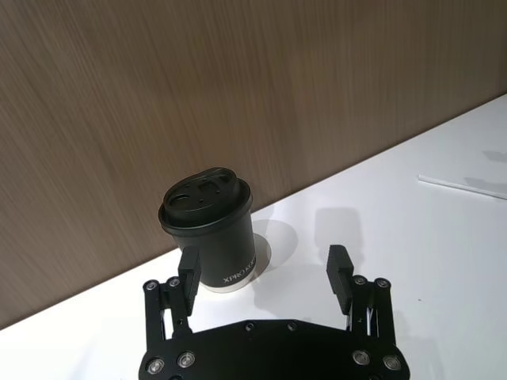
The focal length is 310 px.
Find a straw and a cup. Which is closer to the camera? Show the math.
Straw: pixel (463, 186), depth ≈ 38.1 cm
Cup: pixel (210, 229), depth ≈ 26.1 cm
Compare the depths: 26.1 < 38.1
Closer to the camera: cup
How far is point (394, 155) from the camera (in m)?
0.486
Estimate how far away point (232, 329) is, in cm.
12.0
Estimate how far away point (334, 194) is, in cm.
42.9
